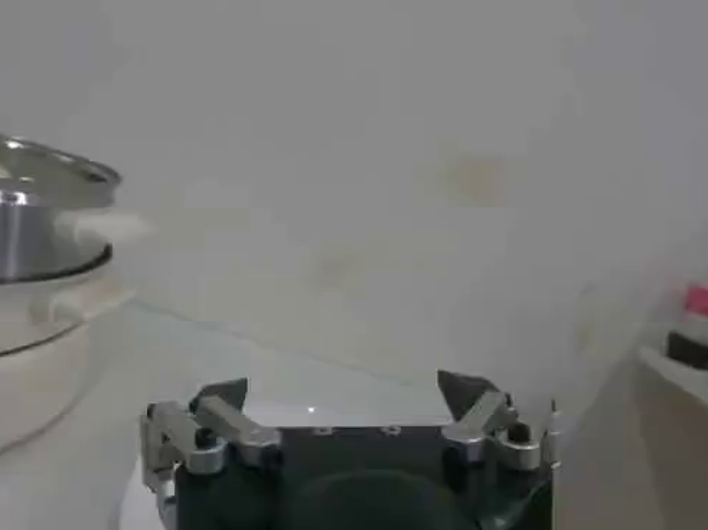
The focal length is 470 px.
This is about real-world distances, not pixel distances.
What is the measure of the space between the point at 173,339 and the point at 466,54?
1.776ft

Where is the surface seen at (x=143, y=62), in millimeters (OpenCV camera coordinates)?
(-293, -281, 635)

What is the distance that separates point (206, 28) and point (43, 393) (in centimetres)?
49.9

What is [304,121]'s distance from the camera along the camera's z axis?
64.1 cm

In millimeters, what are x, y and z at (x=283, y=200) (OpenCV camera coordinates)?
(-101, -90, 663)

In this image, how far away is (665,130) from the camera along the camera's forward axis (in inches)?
25.03

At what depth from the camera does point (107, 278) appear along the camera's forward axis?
0.395 metres

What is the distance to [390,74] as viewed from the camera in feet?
2.053

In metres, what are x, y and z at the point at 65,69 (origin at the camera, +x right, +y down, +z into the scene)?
(-0.412, -0.279, 0.644)

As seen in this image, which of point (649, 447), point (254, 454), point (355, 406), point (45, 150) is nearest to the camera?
point (254, 454)

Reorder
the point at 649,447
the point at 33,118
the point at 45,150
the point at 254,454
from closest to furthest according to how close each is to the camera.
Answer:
the point at 254,454, the point at 45,150, the point at 33,118, the point at 649,447

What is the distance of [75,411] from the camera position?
42.6cm

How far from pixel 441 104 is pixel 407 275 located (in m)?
0.236

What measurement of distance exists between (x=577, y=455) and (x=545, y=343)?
0.631ft

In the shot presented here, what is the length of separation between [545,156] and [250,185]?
0.404 m

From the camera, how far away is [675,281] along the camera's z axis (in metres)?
0.676

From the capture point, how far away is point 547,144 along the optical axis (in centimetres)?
64.1

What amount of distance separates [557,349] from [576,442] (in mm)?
157

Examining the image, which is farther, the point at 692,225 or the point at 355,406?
the point at 692,225

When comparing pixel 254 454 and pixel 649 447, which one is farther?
pixel 649 447

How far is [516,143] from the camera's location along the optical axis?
0.641 meters

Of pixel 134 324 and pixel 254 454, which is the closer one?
pixel 254 454

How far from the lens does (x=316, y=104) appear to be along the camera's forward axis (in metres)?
0.636
